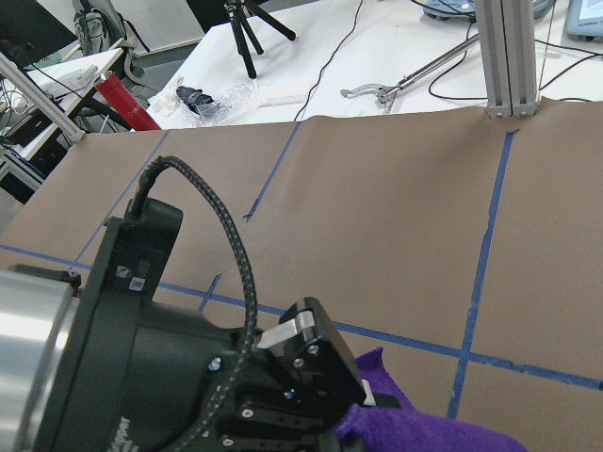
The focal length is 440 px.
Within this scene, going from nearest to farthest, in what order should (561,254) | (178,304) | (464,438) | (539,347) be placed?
(464,438) → (539,347) → (561,254) → (178,304)

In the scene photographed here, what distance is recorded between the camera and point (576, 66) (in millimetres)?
790

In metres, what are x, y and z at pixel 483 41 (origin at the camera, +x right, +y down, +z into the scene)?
(0.238, -0.240, 0.571)

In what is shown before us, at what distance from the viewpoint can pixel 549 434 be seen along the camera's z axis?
1.339ft

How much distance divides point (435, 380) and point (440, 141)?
37.3 cm

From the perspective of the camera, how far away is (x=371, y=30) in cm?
117.3

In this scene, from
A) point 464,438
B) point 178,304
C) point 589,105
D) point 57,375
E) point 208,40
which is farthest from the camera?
point 208,40

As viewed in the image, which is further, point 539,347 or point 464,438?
point 539,347

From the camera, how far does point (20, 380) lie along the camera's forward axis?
0.181m

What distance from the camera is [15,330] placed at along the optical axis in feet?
0.613

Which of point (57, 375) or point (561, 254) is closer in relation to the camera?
point (57, 375)

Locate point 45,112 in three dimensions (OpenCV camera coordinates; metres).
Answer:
(-0.710, -0.310, 1.201)

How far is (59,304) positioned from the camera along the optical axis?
0.669 ft

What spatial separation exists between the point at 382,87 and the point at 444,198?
1.505ft

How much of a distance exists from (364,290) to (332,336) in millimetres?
376

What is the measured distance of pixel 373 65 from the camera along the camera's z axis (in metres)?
1.074

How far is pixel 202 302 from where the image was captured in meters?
0.701

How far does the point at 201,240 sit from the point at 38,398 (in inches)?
24.21

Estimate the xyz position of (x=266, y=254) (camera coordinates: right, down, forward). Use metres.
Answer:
(-0.059, 0.049, 0.705)

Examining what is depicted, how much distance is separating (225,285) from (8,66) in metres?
0.892

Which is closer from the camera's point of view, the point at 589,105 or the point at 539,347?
the point at 539,347

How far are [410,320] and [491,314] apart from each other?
93 millimetres

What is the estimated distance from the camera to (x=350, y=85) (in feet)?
3.488
